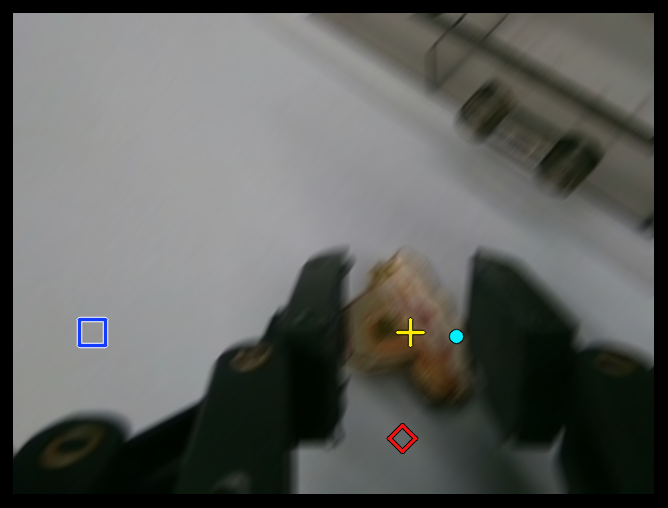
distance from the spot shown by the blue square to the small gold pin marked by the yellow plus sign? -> About 3.6 inches
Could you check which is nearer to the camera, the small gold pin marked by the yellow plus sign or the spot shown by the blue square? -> The small gold pin marked by the yellow plus sign
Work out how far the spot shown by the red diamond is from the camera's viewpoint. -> About 4.0 inches
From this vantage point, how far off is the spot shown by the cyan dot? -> About 4.1 inches
